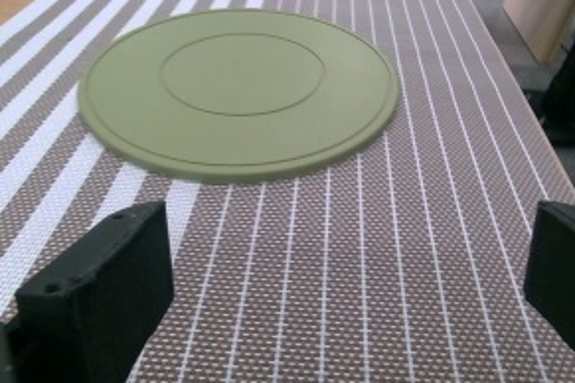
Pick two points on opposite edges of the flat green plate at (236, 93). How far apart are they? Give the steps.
Actual span ≈ 15.3 cm
Edges: (80, 95), (398, 95)
Apparent span = 398 - 80 = 318 px
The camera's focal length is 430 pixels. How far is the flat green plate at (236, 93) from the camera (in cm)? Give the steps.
Depth = focal length * actual span / apparent span = 430 * 15.3 / 318 = 20.7 cm
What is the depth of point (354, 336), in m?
0.129
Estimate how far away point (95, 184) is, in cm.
16.7
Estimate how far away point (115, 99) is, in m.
0.200
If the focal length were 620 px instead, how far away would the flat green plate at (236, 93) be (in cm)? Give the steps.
Depth = focal length * actual span / apparent span = 620 * 15.3 / 318 = 29.8 cm
